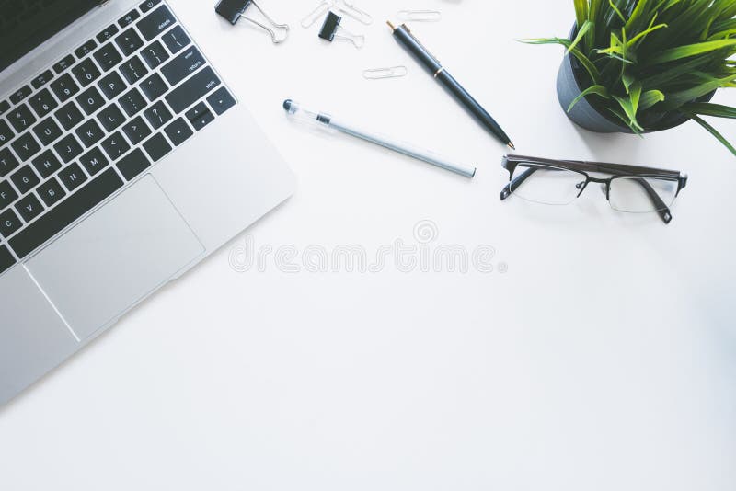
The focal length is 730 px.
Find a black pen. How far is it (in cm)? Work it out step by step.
Position in the image: (448, 81)
Endpoints: (390, 22), (515, 149)
Size in the image = √((515 − 390)² + (149 − 22)²) = 178 px
Physical size ≈ 13.2 cm
Distance from the camera = focal length × physical size ÷ size in the image = 730 × 13.2 ÷ 178 = 54.1 cm
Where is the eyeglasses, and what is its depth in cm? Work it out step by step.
Position in the image: (578, 179)
Endpoints: (510, 176), (679, 192)
Size in the image = √((679 − 510)² + (192 − 176)²) = 170 px
Physical size ≈ 12.9 cm
Distance from the camera = focal length × physical size ÷ size in the image = 730 × 12.9 ÷ 170 = 55.4 cm
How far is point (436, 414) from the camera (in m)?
0.541
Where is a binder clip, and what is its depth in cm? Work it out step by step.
Position in the image: (335, 28)
Endpoints: (324, 23), (363, 44)
Size in the image = √((363 − 324)² + (44 − 23)²) = 44 px
Physical size ≈ 3.3 cm
Distance from the camera = focal length × physical size ÷ size in the image = 730 × 3.3 ÷ 44 = 54.8 cm
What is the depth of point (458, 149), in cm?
54.6
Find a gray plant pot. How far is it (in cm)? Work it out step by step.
Position in the image: (589, 108)
Endpoints: (557, 85), (684, 122)
Size in the image = √((684 − 557)² + (122 − 85)²) = 132 px
Physical size ≈ 9.4 cm
Distance from the camera = focal length × physical size ÷ size in the image = 730 × 9.4 ÷ 132 = 52.0 cm
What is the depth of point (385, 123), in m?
0.543
